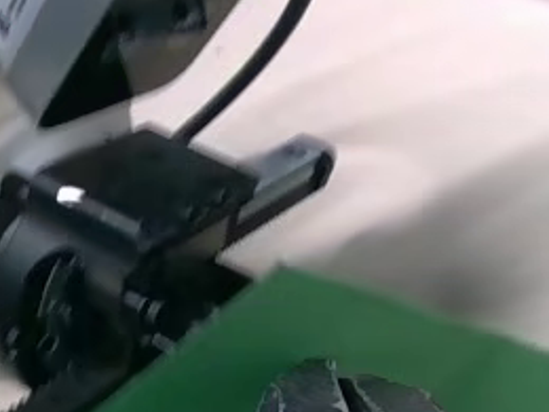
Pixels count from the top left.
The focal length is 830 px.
Q1. So how far away from us is the spot at (3,153) in this picture?
A: 9 cm
B: 16 cm
C: 29 cm
A1. B

Q2. What's nearer the camera in this picture, the spot at (355,273) or the spot at (385,159)?
A: the spot at (355,273)
B: the spot at (385,159)
A2. A

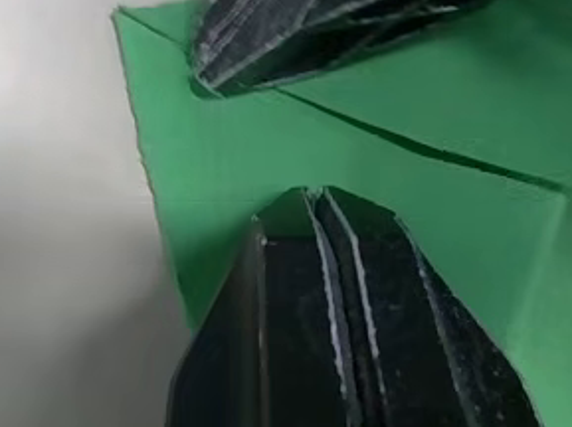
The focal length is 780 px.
Q3. So how far away from us is the spot at (571,364) in this picture?
A: 10 cm
B: 5 cm
C: 7 cm
A3. A

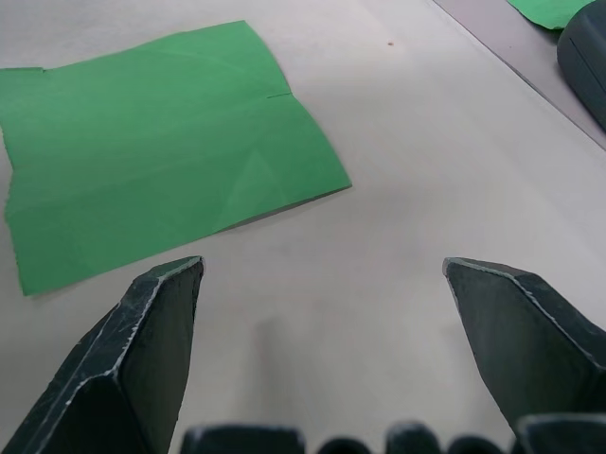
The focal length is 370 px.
Q4. So how far away from us is the spot at (340,188) in this picture?
A: 9 cm
B: 16 cm
A4. B

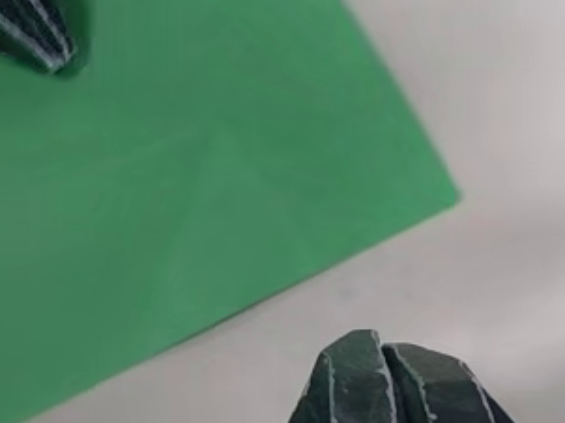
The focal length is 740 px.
Q5. So how far away from us is the spot at (234,302) in this picture?
A: 26 cm
B: 13 cm
A5. B

